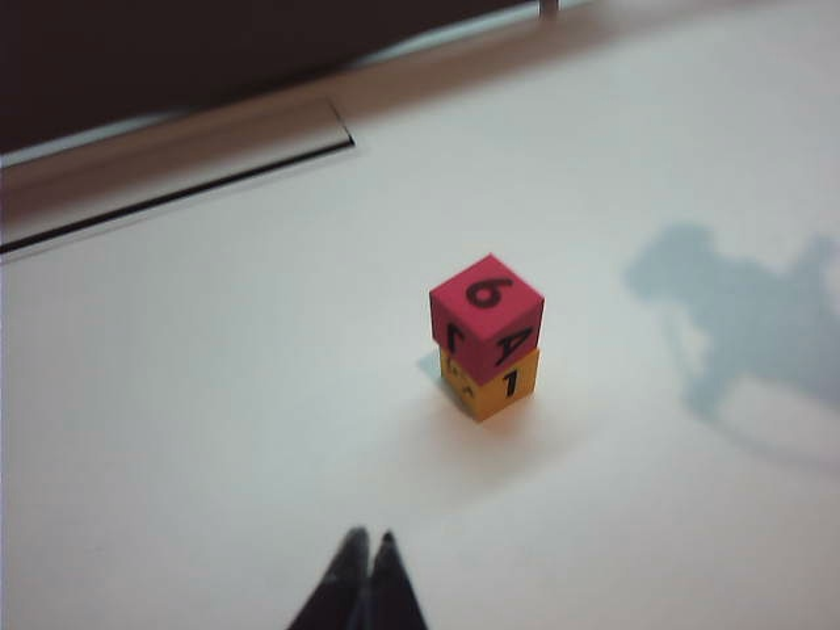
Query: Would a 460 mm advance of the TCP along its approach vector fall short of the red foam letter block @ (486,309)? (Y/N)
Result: N
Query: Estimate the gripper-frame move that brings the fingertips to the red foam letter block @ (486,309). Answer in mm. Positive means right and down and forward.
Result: (+40, +90, +250)
